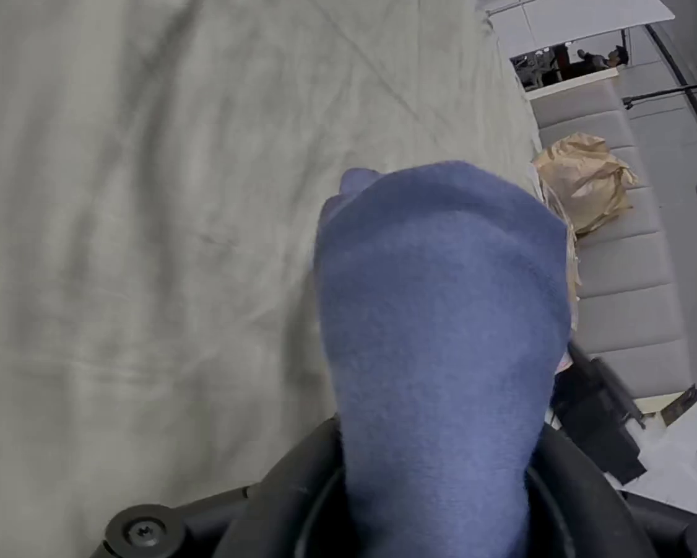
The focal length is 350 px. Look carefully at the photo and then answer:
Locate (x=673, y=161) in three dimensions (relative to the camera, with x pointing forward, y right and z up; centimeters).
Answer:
(502.4, 688.5, 247.2)

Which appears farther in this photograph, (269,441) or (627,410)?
(627,410)

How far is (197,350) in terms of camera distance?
118 mm

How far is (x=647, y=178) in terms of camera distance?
2.564 ft

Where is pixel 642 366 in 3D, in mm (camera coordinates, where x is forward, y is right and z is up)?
(702, 768, -266)

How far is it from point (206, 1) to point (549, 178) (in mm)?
911

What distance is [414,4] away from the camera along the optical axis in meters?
0.328

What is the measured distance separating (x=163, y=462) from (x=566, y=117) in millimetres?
1358

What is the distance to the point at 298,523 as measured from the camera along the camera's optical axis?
2.34 inches

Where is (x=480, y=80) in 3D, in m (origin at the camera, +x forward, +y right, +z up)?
(0.517, 0.215, 0.348)

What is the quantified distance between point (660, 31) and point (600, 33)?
6759 mm

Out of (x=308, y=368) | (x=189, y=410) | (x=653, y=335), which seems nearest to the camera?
(x=189, y=410)

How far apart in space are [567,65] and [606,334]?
368.2 cm

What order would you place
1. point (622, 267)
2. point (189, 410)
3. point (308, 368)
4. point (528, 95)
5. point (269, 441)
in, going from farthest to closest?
point (528, 95) > point (622, 267) > point (308, 368) > point (269, 441) > point (189, 410)

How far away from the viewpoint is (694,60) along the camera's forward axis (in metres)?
3.756

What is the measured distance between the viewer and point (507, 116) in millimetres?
659

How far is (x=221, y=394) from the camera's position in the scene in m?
0.123

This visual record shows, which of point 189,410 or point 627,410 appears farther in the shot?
point 627,410

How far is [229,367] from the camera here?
0.127 meters

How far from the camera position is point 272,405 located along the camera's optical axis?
139 millimetres

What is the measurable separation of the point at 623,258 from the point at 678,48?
8495 mm

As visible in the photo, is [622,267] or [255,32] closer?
[255,32]

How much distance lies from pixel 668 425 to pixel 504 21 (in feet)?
11.743
